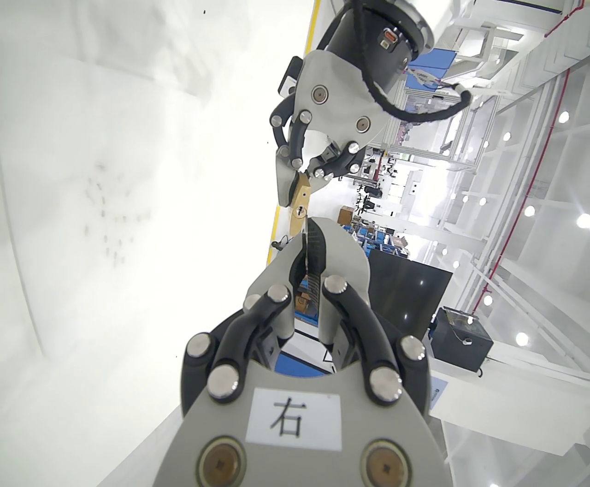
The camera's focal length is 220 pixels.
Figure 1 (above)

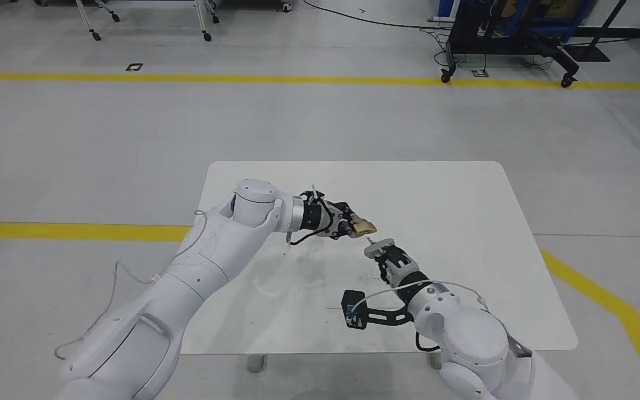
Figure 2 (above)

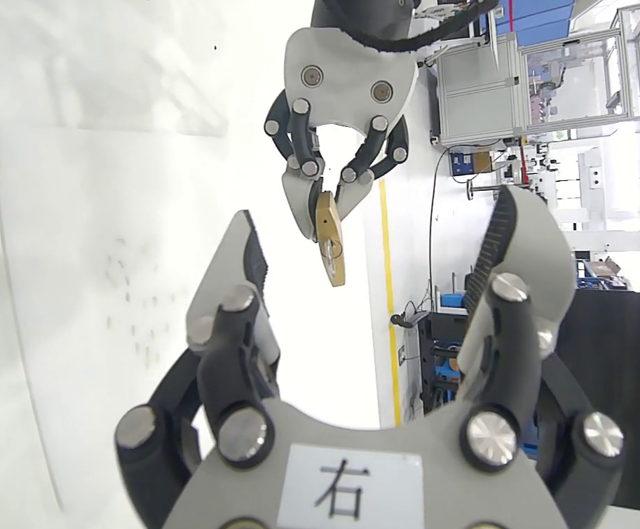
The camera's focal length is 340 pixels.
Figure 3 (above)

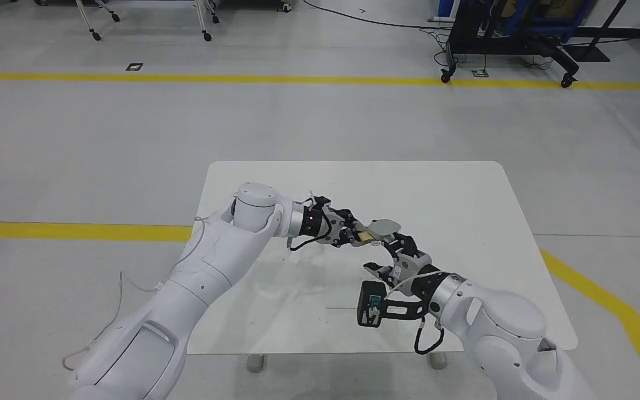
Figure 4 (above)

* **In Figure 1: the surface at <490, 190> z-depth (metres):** 5.22
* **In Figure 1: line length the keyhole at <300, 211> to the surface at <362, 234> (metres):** 6.75
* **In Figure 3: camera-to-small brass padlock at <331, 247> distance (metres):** 0.18
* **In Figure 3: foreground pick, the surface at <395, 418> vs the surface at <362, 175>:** surface at <362, 175>
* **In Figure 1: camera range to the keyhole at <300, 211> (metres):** 0.18
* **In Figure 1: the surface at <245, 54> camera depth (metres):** 0.34
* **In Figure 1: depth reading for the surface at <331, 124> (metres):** 0.16
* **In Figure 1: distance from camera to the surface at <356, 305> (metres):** 0.08
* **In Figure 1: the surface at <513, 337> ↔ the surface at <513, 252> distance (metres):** 1.77
